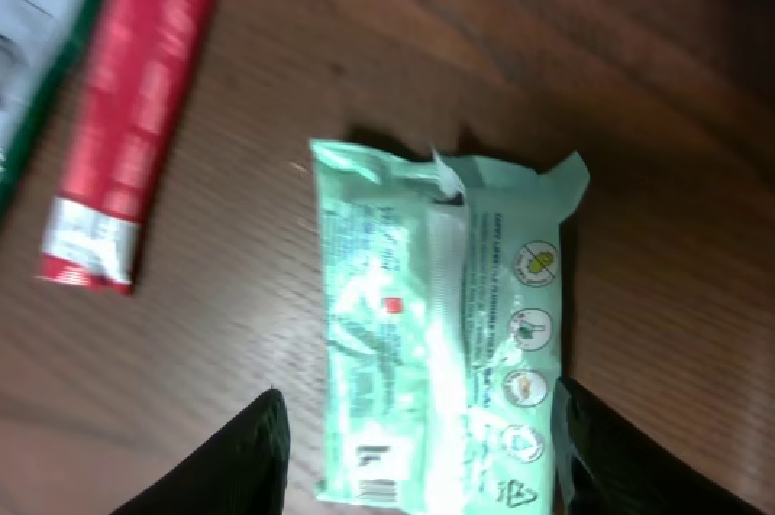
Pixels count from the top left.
Query: Reading the camera's view from left to right, is the gripper reached after the slim red stick packet near <149, 29>?
(A) no
(B) yes
Result: (B) yes
Query: Picture a shutter sliding up over the image from the bottom. Which gets covered first: the slim red stick packet near <149, 29> or the green glove packet near <439, 226>?
(A) the green glove packet
(B) the slim red stick packet
Result: (A) the green glove packet
Query: Suppose the camera faces due south. Is the green glove packet near <439, 226> on the east or west side of the slim red stick packet near <149, 29>?
(A) west
(B) east
Result: (A) west
Query: Sweeping upward from the bottom border of the picture, would the slim red stick packet near <149, 29> be reached after the green glove packet near <439, 226>?
(A) yes
(B) no
Result: (A) yes
